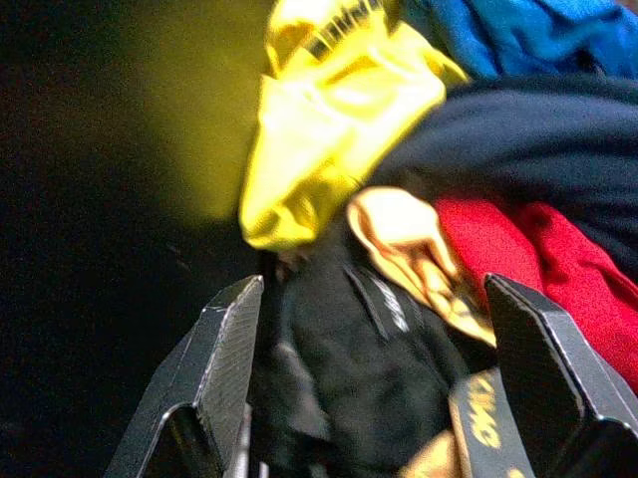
lens-to-black garment at (368, 348) distance	17.2 cm
estimated depth of pixel (437, 353)	17.2 cm
less depth (pixel (513, 349) vs pixel (578, 370))	pixel (578, 370)
closest between pixel (301, 185) and pixel (339, 375)	pixel (339, 375)
depth reading for pixel (268, 116)	24.3 cm
pixel (488, 239) camera range	20.3 cm
